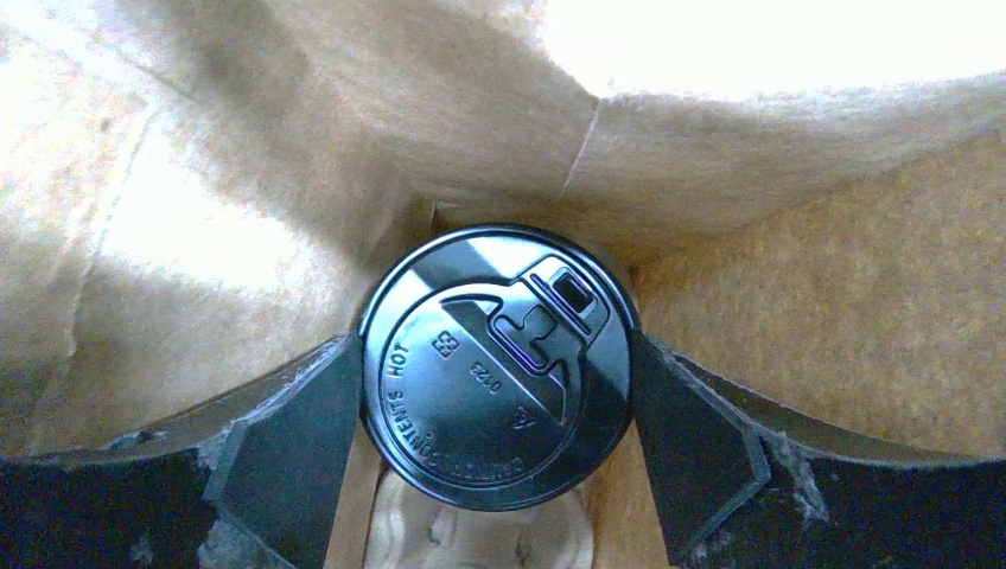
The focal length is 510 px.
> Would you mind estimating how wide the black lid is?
approximately 7 centimeters
